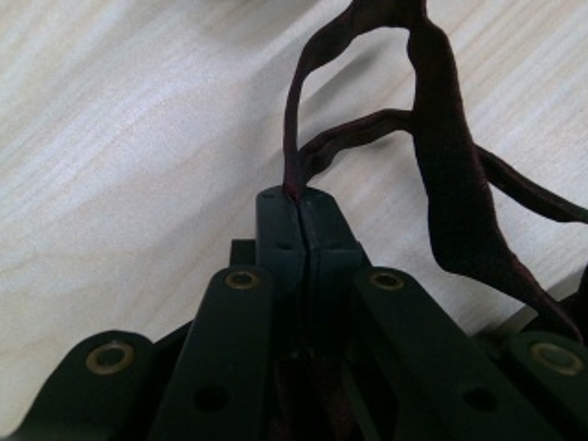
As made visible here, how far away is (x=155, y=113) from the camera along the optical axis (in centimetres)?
11.4

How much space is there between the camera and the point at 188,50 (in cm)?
11.4

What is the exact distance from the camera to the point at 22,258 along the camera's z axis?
112mm

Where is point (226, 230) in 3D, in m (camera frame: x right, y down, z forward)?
(-0.020, 0.003, 0.116)

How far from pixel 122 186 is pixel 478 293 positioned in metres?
0.105

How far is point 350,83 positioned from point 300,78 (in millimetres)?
15

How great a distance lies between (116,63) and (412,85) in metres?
0.086

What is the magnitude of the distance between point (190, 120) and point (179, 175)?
16 mm

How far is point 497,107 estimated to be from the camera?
0.395 ft

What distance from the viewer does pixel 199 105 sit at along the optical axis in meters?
0.115

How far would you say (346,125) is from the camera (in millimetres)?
108

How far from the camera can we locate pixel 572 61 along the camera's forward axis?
0.399ft

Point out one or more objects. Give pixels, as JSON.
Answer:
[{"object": "strap", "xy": [443, 166]}]

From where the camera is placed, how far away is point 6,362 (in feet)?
0.368

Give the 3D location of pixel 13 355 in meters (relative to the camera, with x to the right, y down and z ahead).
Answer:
(-0.084, 0.040, 0.112)
